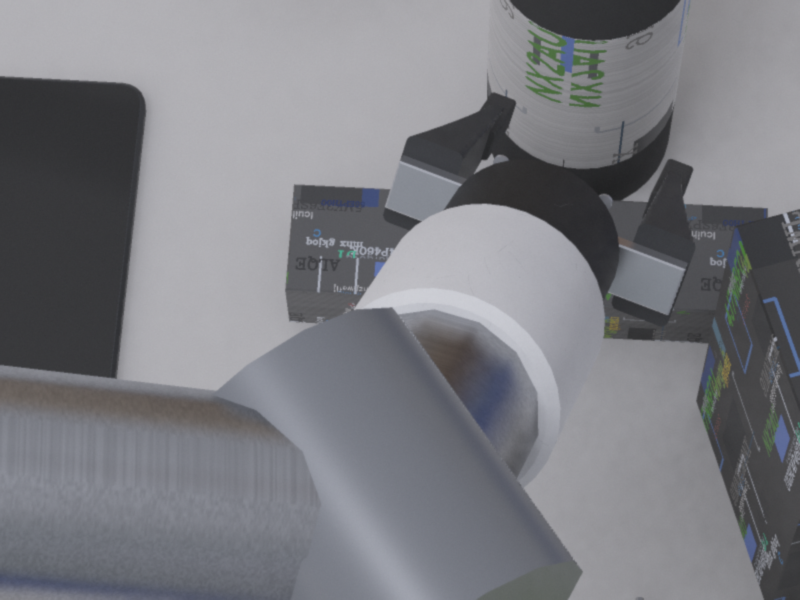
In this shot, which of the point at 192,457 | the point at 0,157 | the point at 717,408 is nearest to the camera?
the point at 192,457

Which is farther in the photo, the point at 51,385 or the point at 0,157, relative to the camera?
the point at 0,157

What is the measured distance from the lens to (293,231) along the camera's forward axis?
1189mm

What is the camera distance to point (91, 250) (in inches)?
47.89

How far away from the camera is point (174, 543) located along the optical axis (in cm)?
71.7

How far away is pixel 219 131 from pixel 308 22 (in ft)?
0.204

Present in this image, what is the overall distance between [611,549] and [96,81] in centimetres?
29.0

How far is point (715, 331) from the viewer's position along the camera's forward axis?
1.118 metres

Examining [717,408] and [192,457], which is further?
[717,408]

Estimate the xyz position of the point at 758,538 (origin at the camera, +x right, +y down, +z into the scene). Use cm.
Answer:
(13.6, 9.1, 114.2)

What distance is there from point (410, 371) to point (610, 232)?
0.177 metres

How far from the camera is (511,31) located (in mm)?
1116

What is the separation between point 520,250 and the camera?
844mm

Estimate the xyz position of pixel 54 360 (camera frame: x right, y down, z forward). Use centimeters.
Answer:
(-13.8, 2.4, 119.8)

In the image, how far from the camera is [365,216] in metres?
1.191

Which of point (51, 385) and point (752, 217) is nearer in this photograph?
point (51, 385)

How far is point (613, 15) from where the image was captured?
107.3 cm

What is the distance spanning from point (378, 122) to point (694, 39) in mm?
138

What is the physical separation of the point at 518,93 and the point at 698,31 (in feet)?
0.444

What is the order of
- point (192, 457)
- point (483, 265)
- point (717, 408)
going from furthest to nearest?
point (717, 408) → point (483, 265) → point (192, 457)

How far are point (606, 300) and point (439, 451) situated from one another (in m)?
0.447

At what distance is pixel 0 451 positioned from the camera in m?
0.704

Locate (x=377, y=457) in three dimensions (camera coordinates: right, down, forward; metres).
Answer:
(-0.005, 0.038, 0.730)
